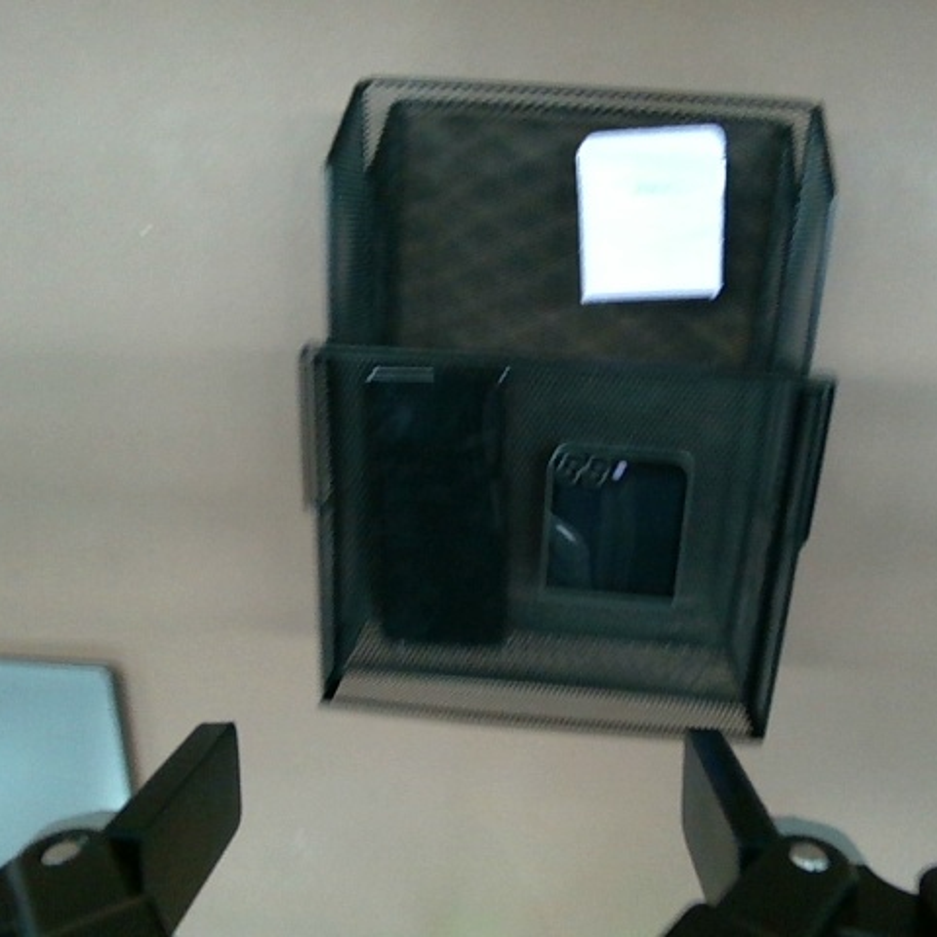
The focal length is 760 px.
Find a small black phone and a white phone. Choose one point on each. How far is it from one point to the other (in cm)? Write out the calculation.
Small black phone: at (617, 524), depth ≈ 40.2 cm
White phone: at (652, 215), depth ≈ 40.6 cm
Difference across the image ≈ 16.7 cm
Depth difference = 40.6 - 40.2 = 0.4 cm
Straight-line distance = √(difference across the image² + depth difference²) = √(16.7² + 0.4²) = 16.7 cm
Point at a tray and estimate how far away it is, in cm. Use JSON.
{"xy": [572, 94], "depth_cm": 45.6}
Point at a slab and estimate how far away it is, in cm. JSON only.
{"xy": [440, 508], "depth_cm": 40.6}
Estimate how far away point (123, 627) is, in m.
0.596
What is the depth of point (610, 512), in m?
0.399
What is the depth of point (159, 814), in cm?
11.6
